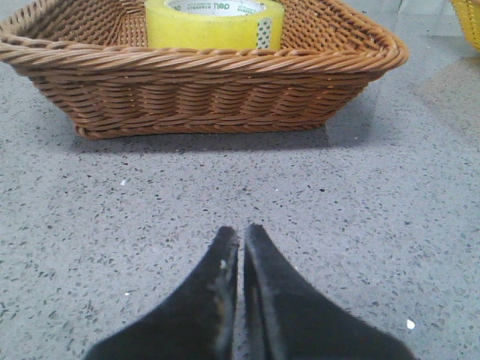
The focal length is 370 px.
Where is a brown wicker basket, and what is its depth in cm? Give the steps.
Pixel: (80, 49)
Edge pixels: (16, 69), (389, 69)
Apparent size = 389 - 16 = 373 px
Actual size ~ 20.0 cm
Distance = focal length * actual size / apparent size = 370 * 20.0 / 373 = 19.8 cm
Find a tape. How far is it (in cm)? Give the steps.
Pixel: (196, 24)
Edge pixels: (147, 24), (282, 24)
Apparent size = 282 - 147 = 135 px
Actual size ~ 10.2 cm
Distance = focal length * actual size / apparent size = 370 * 10.2 / 135 = 28.0 cm
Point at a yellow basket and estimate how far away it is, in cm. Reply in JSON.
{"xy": [472, 13], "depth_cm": 40.1}
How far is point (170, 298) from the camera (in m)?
0.070
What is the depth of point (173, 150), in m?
0.240
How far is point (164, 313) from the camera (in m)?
0.065
